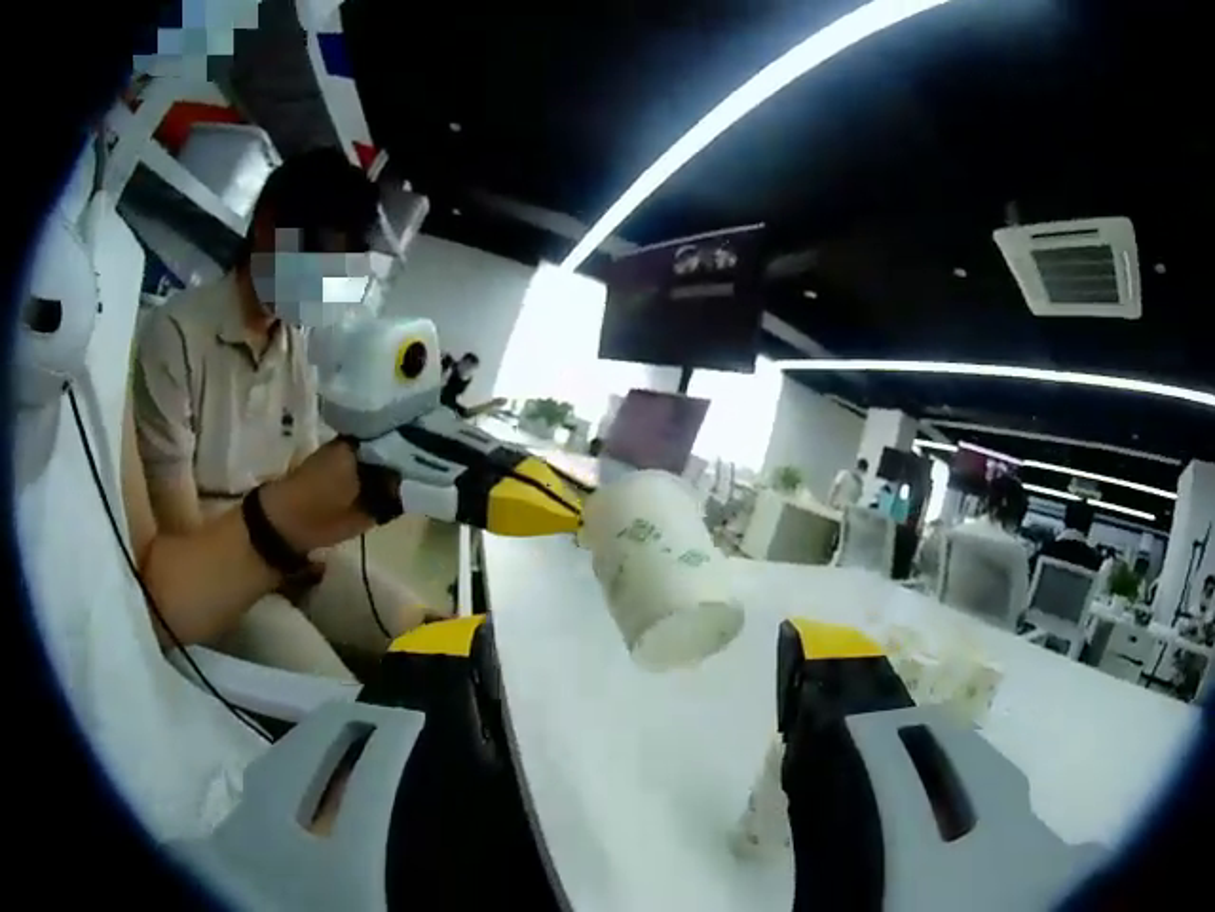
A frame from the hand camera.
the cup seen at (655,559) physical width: 5.1 centimetres
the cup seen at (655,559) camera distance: 16.0 centimetres
